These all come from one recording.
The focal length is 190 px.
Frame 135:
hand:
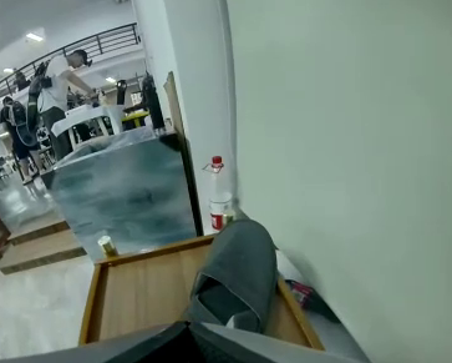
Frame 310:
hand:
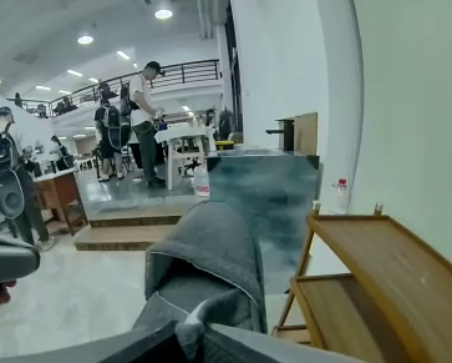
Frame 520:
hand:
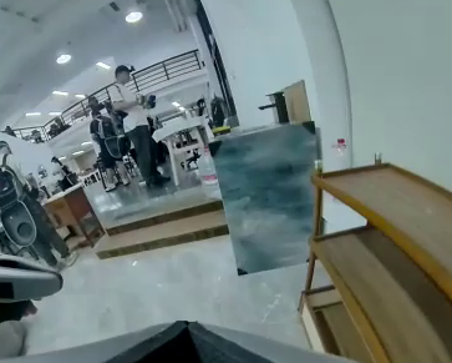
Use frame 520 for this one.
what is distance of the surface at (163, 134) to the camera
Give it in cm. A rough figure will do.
222 centimeters
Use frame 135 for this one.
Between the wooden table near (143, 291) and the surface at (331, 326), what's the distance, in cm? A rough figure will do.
48 centimeters
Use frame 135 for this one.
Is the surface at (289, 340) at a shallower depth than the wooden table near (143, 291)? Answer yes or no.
Yes
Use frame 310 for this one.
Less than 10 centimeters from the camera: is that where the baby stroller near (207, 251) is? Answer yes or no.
No
